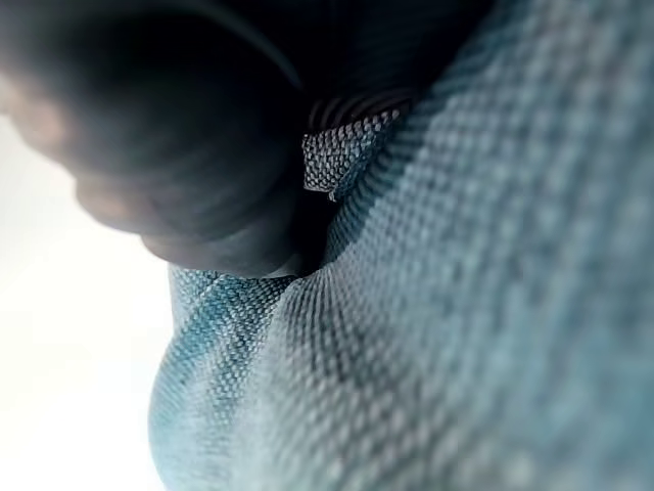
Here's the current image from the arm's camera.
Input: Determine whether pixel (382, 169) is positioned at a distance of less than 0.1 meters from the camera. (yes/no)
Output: yes
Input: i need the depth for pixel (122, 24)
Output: 0.044 meters
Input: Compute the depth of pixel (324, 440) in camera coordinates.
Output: 0.060 meters
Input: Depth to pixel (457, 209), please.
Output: 0.050 meters
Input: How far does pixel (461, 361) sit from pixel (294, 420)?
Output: 0.039 meters
